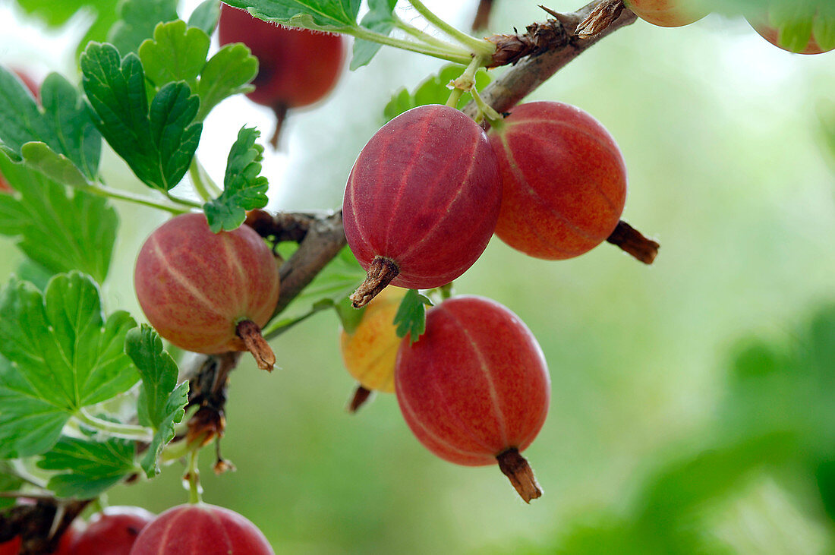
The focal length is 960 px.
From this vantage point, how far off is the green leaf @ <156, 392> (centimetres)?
12.2 cm
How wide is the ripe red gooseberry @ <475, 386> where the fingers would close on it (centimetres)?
1.9 cm
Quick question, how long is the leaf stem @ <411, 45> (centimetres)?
1.6 cm
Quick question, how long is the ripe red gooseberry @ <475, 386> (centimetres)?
2.8 cm
